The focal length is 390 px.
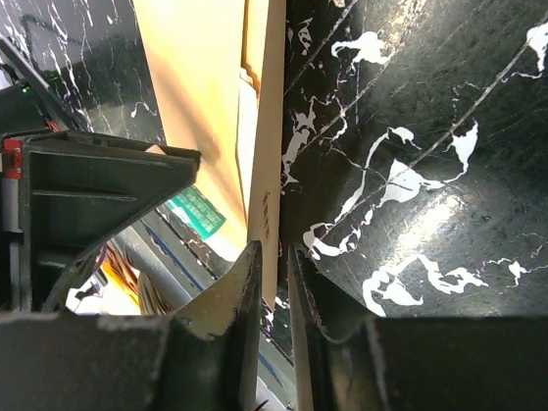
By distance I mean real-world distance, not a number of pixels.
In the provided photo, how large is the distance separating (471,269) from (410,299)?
0.134ft

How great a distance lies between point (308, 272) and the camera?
0.11m

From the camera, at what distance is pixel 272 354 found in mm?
369

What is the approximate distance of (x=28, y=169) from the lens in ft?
0.60

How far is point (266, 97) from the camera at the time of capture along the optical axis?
148 mm

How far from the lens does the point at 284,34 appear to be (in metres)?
0.14

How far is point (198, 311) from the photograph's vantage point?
8.3 cm

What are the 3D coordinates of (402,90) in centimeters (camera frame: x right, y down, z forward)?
(4.0, -3.5, 11.7)

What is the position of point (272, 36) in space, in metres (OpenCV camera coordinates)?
(-0.001, -0.059, 0.133)

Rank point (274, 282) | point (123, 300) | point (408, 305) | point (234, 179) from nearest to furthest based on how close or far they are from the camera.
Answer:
point (408, 305) → point (234, 179) → point (274, 282) → point (123, 300)

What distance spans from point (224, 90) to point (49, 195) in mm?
105

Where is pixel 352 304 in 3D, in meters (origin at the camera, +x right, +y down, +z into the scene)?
(0.018, 0.022, 0.086)

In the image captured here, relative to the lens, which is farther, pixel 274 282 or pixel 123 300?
pixel 123 300

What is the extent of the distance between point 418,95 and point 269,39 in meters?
0.06

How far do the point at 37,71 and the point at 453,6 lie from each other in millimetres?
498

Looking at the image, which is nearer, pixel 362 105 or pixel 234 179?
pixel 362 105

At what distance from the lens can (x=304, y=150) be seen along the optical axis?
16.8cm

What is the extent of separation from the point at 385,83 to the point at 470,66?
2.7 centimetres

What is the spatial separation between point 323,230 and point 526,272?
0.09 metres

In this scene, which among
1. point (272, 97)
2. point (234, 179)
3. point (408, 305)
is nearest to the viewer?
point (272, 97)

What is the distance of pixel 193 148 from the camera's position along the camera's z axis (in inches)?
9.67

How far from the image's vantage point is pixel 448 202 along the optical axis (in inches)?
4.98

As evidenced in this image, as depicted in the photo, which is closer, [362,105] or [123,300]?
[362,105]
